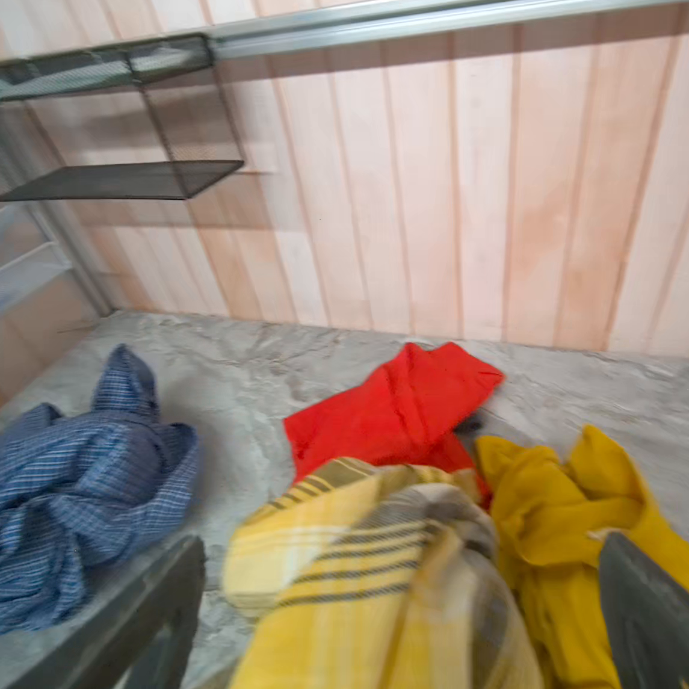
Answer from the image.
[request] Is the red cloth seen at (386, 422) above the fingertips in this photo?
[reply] Yes.
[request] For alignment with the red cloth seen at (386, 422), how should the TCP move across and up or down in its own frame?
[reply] Move the gripper 0.4 inches left and 6.9 inches down.
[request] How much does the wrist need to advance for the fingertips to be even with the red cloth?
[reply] 10.2 inches forward.
